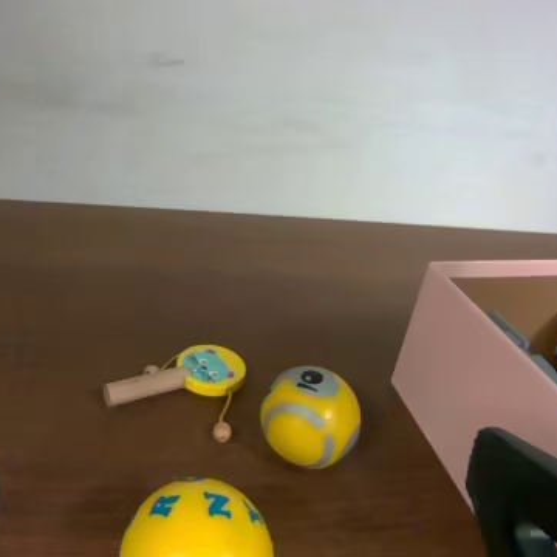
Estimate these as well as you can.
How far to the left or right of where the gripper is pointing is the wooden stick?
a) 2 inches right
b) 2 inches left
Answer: b)
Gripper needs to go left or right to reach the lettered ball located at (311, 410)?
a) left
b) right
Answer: b)
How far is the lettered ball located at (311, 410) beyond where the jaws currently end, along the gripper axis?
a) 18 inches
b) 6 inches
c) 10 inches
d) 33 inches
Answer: b)
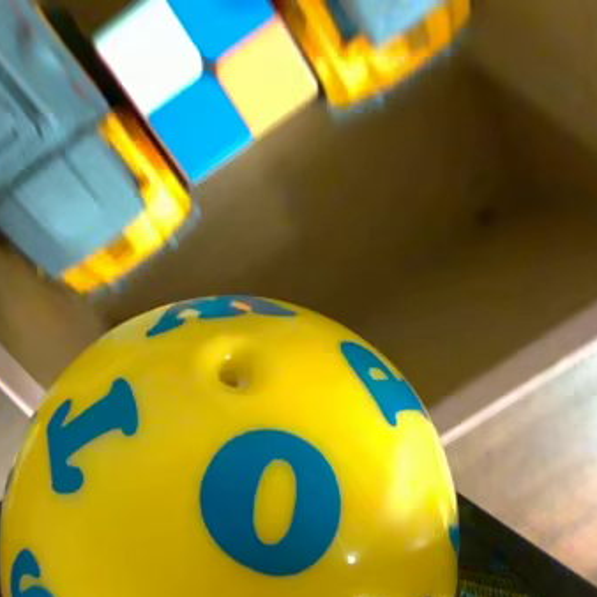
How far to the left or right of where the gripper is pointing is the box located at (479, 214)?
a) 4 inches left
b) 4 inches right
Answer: b)
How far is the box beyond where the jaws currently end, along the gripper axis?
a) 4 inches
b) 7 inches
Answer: b)
